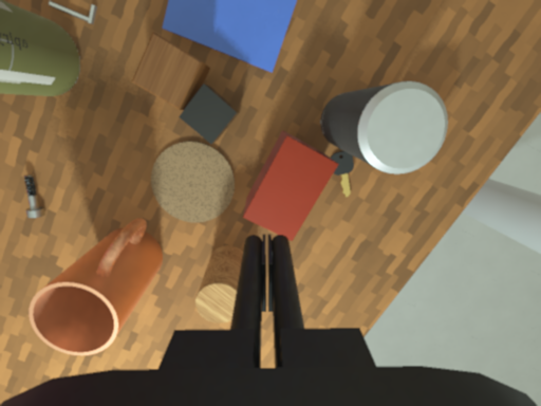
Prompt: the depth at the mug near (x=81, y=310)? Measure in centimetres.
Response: 28.4 centimetres.

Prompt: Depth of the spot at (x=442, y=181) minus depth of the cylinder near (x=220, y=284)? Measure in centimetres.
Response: 5.7 centimetres.

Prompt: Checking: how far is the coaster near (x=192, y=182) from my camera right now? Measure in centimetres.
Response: 31.6 centimetres.

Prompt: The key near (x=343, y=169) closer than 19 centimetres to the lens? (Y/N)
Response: N.

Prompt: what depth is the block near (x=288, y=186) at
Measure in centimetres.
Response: 25.8 centimetres.

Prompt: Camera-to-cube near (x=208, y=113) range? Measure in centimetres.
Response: 26.6 centimetres.

